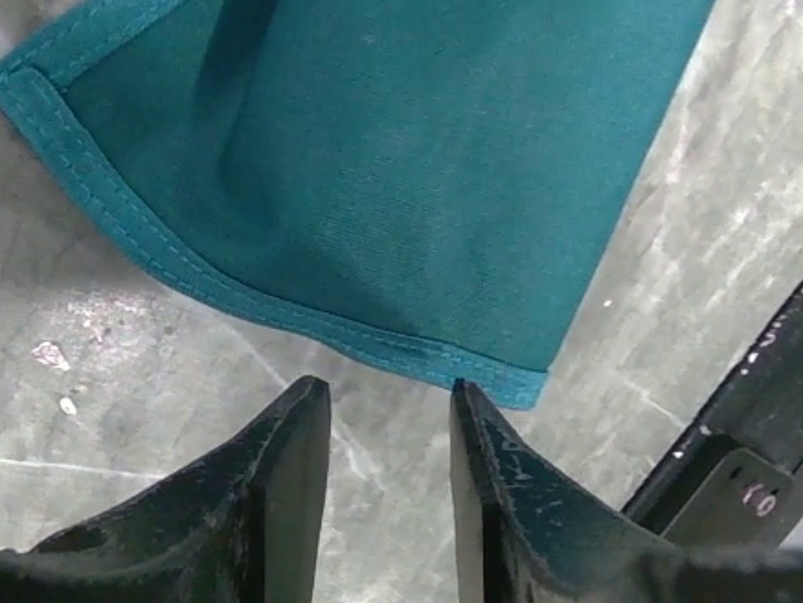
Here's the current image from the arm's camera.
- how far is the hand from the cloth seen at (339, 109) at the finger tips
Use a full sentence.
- The cloth seen at (339, 109) sits 0.053 m from the gripper's fingertips.
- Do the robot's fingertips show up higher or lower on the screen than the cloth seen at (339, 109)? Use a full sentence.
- In the camera image, the robot's fingertips appear lower than the cloth seen at (339, 109).
